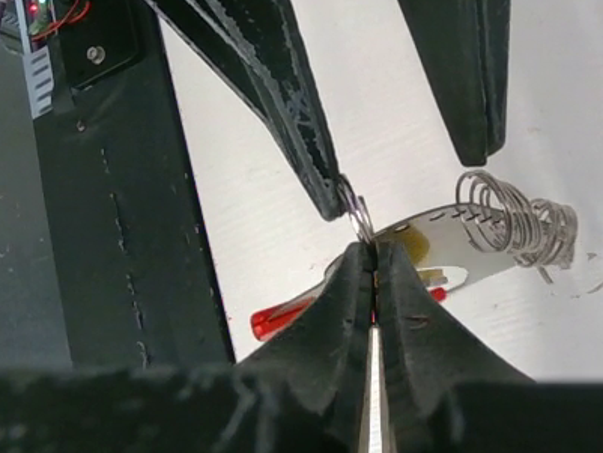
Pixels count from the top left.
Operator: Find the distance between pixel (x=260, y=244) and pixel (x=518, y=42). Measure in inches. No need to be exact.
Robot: Close to 8 in.
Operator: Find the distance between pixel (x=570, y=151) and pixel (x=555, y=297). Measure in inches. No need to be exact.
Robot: Close to 3 in.
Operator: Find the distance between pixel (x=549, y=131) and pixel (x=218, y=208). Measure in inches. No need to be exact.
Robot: Close to 9 in.
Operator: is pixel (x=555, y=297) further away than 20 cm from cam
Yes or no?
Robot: yes
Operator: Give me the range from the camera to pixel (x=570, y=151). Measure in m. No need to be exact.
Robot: Maybe 0.35 m.
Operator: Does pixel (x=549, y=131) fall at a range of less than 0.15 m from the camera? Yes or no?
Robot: no
